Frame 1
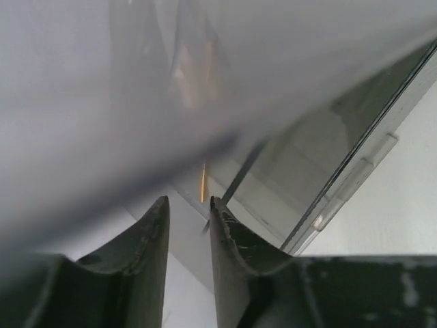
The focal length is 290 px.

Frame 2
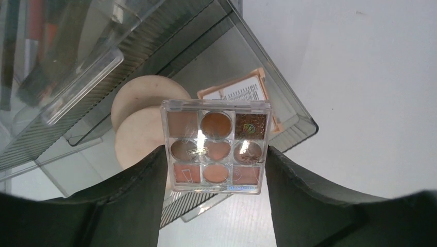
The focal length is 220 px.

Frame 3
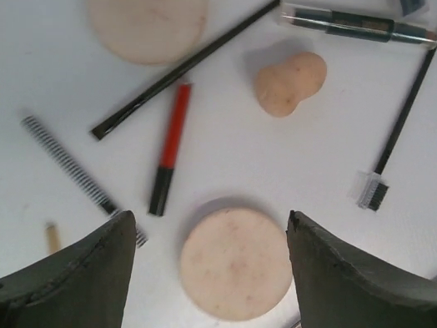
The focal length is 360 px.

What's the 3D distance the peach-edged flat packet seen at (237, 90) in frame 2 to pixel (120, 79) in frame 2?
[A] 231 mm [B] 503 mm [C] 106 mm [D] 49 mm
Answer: C
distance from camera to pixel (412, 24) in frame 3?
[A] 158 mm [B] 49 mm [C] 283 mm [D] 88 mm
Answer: C
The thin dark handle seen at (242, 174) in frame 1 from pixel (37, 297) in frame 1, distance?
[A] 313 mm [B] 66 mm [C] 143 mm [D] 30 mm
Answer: A
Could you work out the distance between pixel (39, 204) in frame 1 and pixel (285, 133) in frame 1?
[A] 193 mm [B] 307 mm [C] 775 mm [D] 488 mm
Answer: B
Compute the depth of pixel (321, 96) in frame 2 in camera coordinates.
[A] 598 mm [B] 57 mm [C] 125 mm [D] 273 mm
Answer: D
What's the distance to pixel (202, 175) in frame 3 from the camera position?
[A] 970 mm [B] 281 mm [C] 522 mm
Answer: B
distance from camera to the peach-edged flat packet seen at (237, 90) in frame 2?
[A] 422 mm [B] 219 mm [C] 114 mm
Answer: B
